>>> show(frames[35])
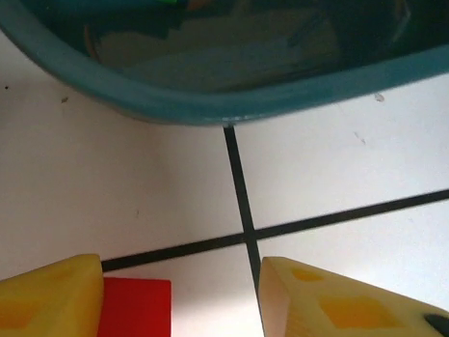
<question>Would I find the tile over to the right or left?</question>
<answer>right</answer>
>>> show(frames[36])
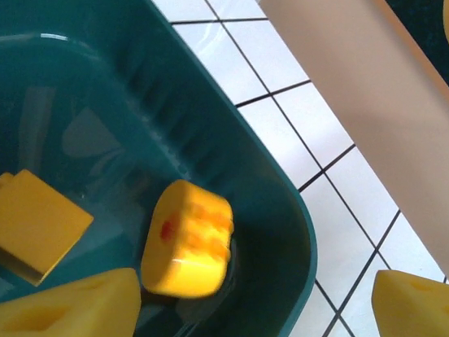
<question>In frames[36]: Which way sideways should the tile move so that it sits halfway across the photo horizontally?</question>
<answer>left</answer>
